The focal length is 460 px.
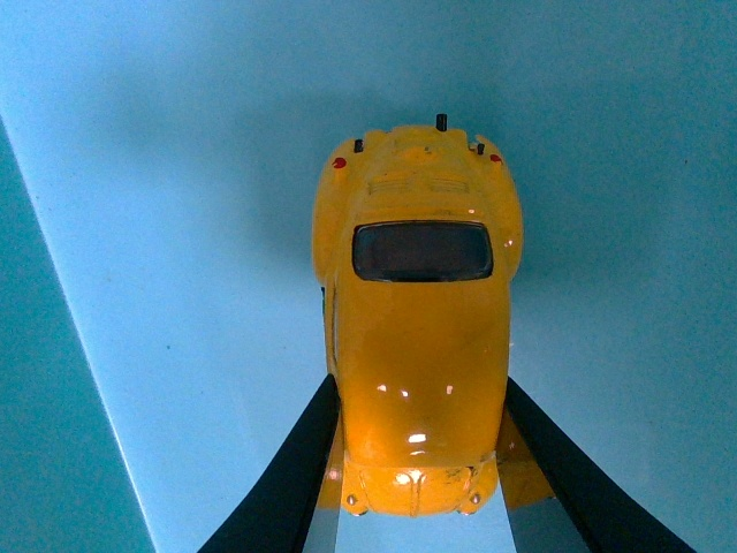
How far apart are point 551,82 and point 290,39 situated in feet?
0.22

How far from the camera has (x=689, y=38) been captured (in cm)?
11.6

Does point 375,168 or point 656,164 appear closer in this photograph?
point 375,168

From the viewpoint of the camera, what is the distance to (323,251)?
0.330 ft

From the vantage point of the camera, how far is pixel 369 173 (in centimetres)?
9.7

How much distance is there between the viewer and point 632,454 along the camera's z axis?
0.14m

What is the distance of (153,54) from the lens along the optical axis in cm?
12.0

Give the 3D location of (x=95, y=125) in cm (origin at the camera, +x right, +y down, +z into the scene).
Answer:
(-7.5, -4.4, 12.5)

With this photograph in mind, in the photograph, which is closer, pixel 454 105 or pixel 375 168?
pixel 375 168

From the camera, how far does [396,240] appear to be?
8.6 cm

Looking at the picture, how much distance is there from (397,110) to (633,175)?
2.60 inches

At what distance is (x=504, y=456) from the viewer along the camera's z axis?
86 mm

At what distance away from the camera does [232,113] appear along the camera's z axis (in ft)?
0.40

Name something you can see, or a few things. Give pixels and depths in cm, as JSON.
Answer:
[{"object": "toy", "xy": [417, 323], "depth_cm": 8.4}]

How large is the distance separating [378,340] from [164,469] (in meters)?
0.11

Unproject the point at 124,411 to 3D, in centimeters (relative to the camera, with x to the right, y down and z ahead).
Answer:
(-7.8, 4.1, 14.6)

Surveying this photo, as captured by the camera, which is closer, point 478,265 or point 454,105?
point 478,265

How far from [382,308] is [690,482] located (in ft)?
0.42
